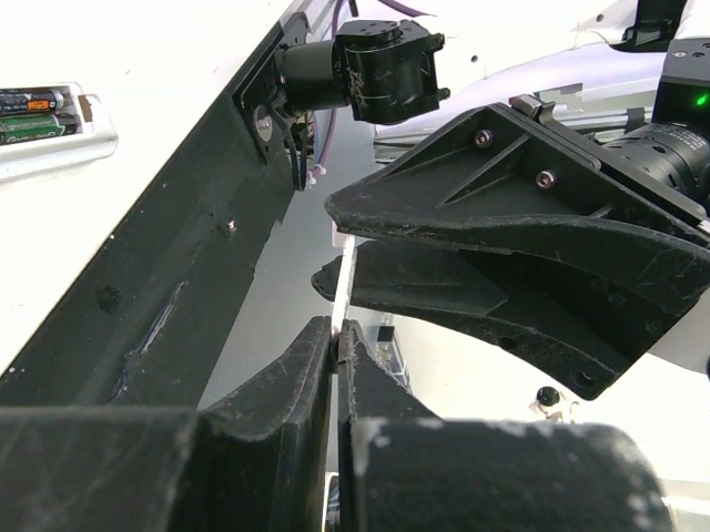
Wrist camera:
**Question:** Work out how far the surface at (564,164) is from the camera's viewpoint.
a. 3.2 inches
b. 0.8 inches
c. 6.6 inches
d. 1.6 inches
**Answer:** c

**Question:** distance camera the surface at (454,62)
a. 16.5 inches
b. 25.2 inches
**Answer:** a

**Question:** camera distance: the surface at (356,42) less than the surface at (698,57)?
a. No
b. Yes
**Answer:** a

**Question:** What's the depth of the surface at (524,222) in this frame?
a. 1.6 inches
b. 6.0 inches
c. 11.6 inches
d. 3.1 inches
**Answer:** b

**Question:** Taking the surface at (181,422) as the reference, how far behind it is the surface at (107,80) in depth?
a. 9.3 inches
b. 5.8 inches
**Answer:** a

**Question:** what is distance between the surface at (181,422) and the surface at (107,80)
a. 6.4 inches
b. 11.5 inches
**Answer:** b

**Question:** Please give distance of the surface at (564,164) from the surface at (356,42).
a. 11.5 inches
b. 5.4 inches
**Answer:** a

